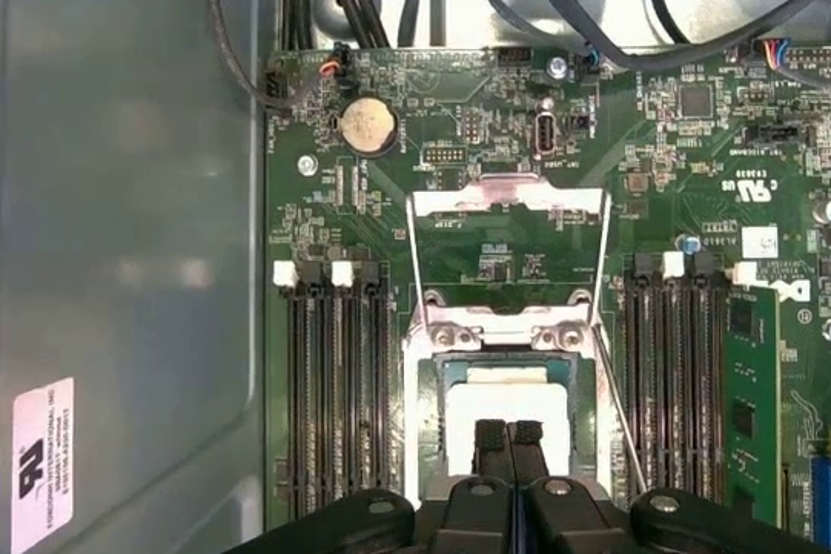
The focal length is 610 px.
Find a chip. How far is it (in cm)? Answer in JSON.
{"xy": [695, 95], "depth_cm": 22.8}
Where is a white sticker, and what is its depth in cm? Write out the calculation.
Position in the image: (42, 479)
Opposite edges: (42, 387), (42, 539)
Apparent size = 539 - 387 = 152 px
Physical size ≈ 3.0 cm
Depth = focal length * physical size / apparent size = 610 * 3.0 / 152 = 12.0 cm
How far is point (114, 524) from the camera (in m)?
0.141
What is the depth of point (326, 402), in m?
0.224
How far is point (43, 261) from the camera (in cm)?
11.3
